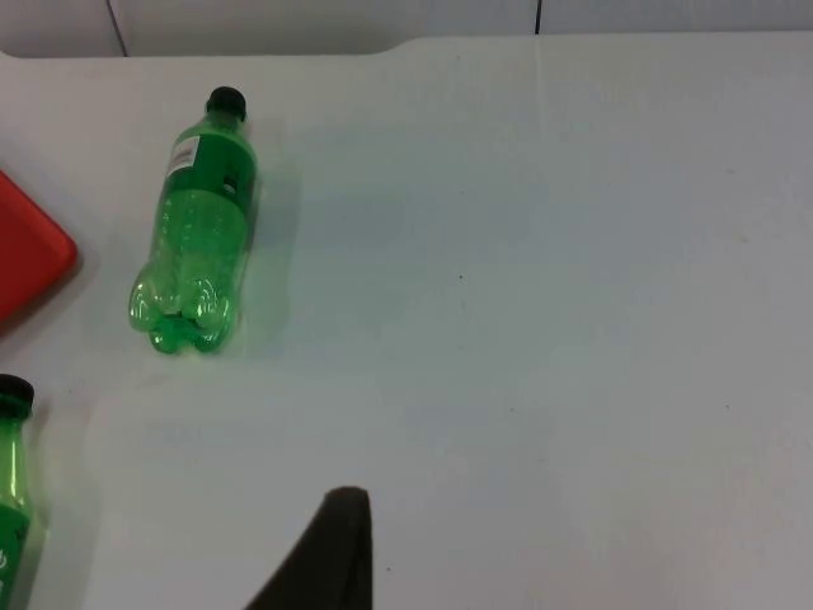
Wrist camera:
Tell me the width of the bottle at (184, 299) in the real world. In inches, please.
A gripper closing on the bottle at (184, 299) needs an opening of about 2.3 in.

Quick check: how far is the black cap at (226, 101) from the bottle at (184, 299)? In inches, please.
The distance from the black cap at (226, 101) to the bottle at (184, 299) is 8.1 in.

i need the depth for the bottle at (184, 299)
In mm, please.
The bottle at (184, 299) has a depth from the camera of 467 mm.

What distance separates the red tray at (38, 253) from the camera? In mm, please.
From the lens, the red tray at (38, 253) is about 550 mm away.

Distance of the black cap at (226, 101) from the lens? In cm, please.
In camera coordinates, the black cap at (226, 101) has a depth of 59.8 cm.

